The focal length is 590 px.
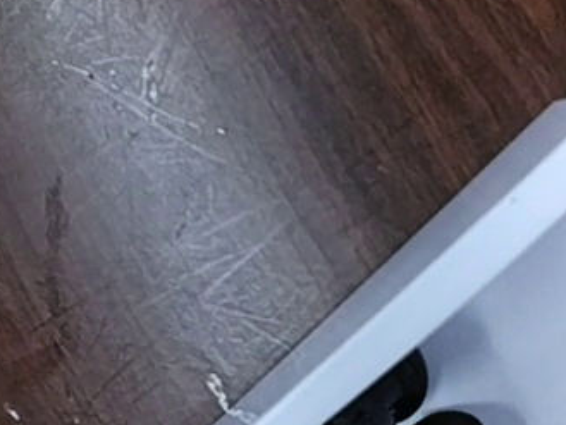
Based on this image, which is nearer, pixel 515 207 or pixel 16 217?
pixel 515 207

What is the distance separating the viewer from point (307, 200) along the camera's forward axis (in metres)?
0.104

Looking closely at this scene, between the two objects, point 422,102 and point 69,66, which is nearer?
point 422,102

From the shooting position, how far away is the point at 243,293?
11.1 cm

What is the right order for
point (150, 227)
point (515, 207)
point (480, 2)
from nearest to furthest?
point (515, 207), point (480, 2), point (150, 227)

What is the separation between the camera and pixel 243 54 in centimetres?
10.4

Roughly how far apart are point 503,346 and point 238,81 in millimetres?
67

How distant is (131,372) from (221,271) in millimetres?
34

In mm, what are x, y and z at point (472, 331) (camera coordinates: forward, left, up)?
(95, -32, -20)

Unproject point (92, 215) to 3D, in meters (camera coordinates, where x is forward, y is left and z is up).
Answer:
(0.119, 0.040, 0.000)

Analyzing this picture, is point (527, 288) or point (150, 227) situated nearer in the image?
point (527, 288)

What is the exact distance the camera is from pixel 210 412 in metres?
0.118

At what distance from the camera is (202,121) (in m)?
0.108

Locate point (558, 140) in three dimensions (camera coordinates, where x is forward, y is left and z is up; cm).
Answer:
(5.4, -2.8, 0.8)

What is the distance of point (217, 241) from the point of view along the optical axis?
111 millimetres

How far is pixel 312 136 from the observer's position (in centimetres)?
10.2

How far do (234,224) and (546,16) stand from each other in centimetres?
6.7

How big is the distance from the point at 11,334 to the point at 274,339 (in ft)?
0.230

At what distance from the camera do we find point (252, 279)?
11.0 cm

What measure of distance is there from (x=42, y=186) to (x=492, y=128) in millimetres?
94

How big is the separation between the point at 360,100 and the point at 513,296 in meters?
0.043

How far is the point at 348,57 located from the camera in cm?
9.8

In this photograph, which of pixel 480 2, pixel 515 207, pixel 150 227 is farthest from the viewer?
pixel 150 227
